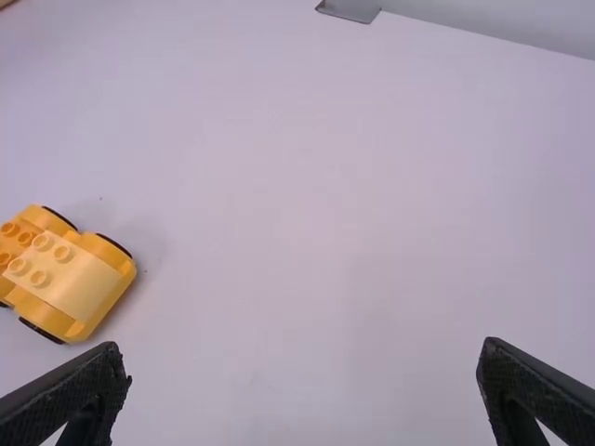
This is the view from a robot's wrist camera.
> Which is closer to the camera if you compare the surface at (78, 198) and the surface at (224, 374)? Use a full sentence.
In the comparison between the surface at (78, 198) and the surface at (224, 374), the closer to the camera is the surface at (224, 374).
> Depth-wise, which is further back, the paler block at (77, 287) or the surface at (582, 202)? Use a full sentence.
Between the paler block at (77, 287) and the surface at (582, 202), the one lying at greater depth is the surface at (582, 202).
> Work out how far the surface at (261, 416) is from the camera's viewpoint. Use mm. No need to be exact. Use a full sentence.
The z-distance from the camera to the surface at (261, 416) is 182 millimetres.
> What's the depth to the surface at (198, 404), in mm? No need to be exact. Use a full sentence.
From the viewpoint of this photo, the surface at (198, 404) is 187 millimetres away.
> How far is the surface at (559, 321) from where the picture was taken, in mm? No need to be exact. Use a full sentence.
In this image, the depth of the surface at (559, 321) is roughly 201 millimetres.
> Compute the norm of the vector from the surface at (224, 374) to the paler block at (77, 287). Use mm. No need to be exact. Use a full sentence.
The real-world distance between the surface at (224, 374) and the paler block at (77, 287) is approximately 90 millimetres.
